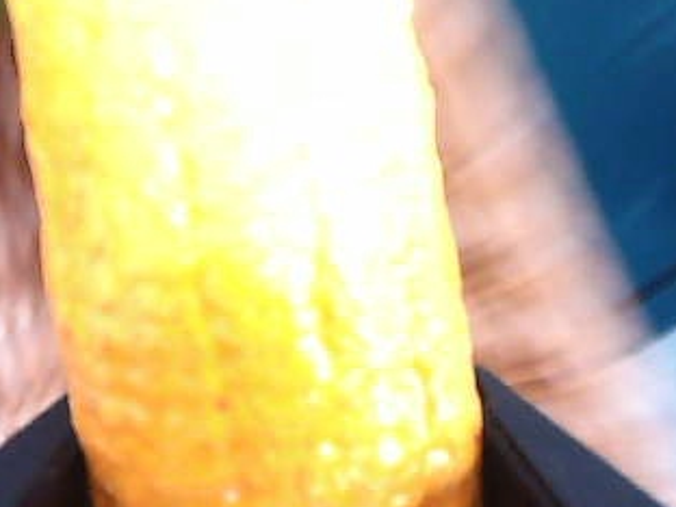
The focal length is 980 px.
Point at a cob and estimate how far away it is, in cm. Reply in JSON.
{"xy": [243, 228], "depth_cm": 8.5}
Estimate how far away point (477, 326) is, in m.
0.20
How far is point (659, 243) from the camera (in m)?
0.27
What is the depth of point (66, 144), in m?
0.09
